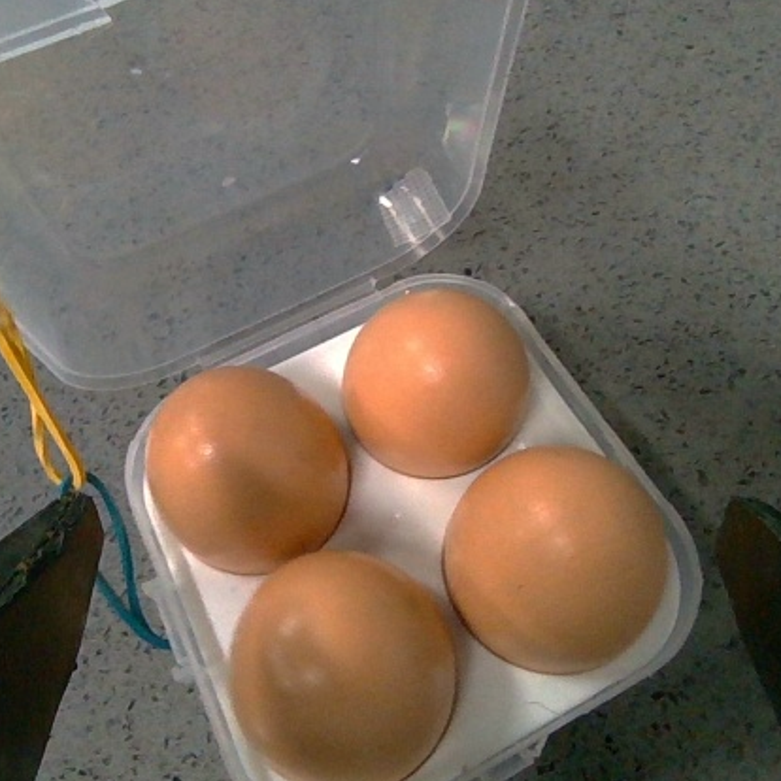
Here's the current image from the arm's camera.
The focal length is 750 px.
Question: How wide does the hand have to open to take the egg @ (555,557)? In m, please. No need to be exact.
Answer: 0.04

